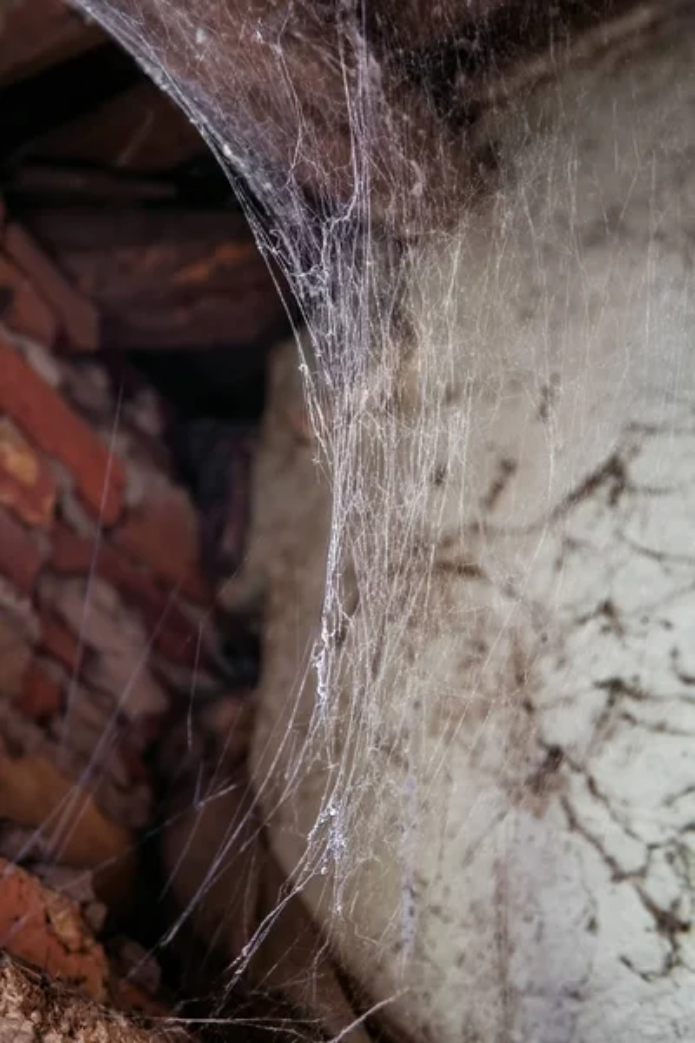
[request] depth of the wooden plank at 165,275
Give it in cm. Reply in plain English.
[reply] That's 149 cm.
